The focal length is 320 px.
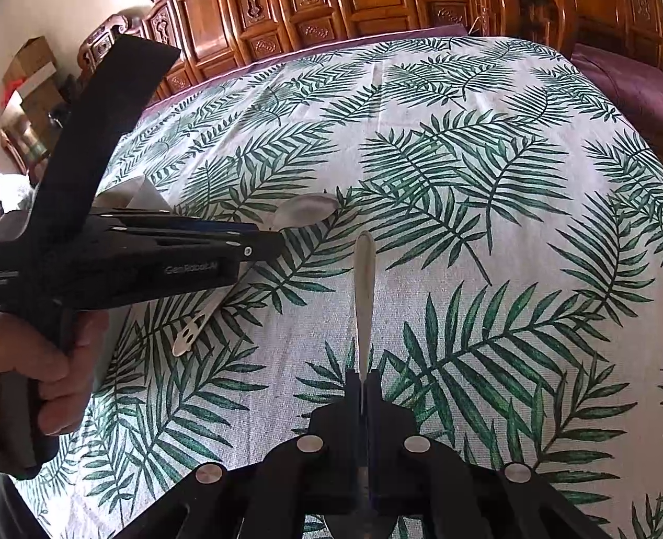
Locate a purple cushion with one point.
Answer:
(662, 100)

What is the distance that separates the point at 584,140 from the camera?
21.6 centimetres

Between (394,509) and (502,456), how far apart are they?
0.09m

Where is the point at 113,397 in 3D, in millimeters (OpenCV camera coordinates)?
(-171, 92, 192)

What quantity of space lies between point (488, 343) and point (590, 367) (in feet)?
0.20

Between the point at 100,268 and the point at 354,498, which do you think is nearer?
the point at 354,498

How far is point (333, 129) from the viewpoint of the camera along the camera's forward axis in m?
0.31

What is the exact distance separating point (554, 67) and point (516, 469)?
0.53m

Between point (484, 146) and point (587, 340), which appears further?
point (484, 146)

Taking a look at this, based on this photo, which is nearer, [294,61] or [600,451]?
[600,451]

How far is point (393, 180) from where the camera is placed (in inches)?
9.31

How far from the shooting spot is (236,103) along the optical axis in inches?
18.24

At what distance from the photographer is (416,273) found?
7.21 inches

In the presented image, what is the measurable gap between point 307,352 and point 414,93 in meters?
0.31

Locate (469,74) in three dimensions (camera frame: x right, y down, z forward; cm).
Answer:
(16.8, -25.7, 33.2)

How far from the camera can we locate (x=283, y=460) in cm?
6.8

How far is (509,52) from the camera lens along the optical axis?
36.9cm

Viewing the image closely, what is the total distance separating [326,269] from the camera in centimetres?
20.4
